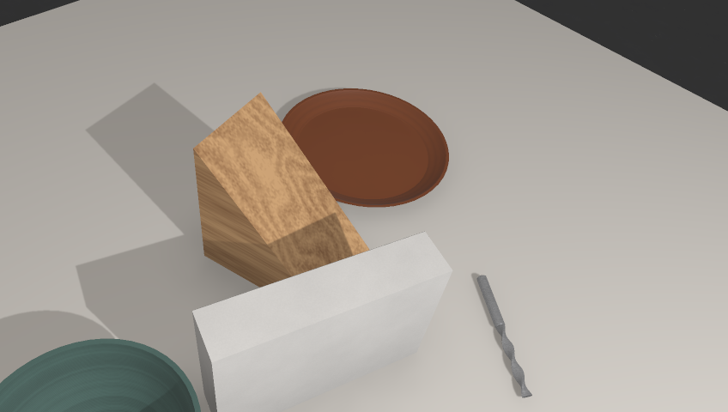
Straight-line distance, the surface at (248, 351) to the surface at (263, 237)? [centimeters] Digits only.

9.9

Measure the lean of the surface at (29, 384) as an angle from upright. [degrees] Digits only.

20

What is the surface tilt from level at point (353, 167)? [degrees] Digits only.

0

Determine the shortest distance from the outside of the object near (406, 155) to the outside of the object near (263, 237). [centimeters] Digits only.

2.2

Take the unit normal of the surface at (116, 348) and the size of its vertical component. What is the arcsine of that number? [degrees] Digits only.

15

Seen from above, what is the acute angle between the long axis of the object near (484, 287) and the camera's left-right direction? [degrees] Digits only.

79

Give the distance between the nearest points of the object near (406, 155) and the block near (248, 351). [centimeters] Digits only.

8.7

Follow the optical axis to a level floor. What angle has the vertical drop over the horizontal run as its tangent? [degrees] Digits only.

48

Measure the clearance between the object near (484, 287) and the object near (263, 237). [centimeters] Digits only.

7.1

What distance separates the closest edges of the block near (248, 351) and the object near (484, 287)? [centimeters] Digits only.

5.8

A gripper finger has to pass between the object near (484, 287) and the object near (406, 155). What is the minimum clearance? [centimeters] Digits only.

7.6

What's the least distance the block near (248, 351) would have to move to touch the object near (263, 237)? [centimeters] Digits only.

0.8

